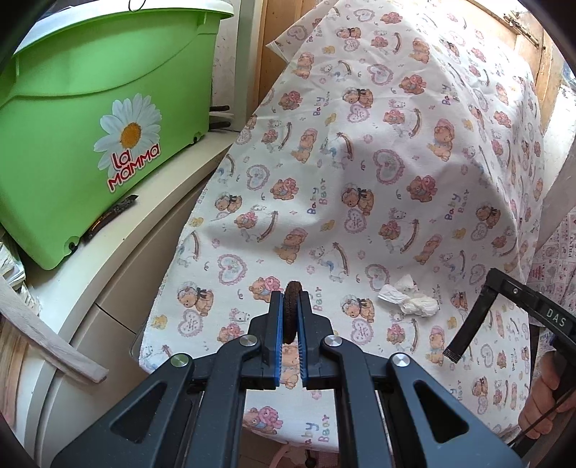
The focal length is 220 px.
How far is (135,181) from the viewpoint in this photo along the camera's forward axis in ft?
0.84

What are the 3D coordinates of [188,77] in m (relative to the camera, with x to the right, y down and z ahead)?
(-0.149, -0.247, 0.244)

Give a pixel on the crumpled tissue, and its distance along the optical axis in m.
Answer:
(408, 300), 0.213 m

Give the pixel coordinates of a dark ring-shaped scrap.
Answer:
[291, 309]

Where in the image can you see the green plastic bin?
(90, 126)

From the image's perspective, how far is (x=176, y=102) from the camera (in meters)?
0.25

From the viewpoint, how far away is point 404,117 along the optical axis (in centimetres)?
18.5

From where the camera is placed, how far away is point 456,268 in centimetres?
22.2

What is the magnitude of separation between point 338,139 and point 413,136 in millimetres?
82

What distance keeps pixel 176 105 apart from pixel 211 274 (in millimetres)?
258

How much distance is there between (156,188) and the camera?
10.79 inches

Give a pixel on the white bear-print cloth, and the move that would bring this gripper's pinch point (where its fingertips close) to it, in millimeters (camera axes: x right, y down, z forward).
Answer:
(360, 162), offset (76, -115, 78)

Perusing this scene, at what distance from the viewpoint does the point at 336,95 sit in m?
0.22

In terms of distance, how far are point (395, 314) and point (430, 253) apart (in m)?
0.09

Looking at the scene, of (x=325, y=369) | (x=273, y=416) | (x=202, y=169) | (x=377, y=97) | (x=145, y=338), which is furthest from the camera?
(x=202, y=169)

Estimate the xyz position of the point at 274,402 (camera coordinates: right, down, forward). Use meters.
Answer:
(-0.010, 0.135, 0.148)

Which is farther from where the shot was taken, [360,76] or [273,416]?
[360,76]

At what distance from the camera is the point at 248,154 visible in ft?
0.92

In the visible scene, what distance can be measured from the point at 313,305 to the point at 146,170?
29.4cm

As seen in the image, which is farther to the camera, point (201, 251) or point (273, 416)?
point (201, 251)

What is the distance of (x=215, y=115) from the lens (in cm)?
39.7
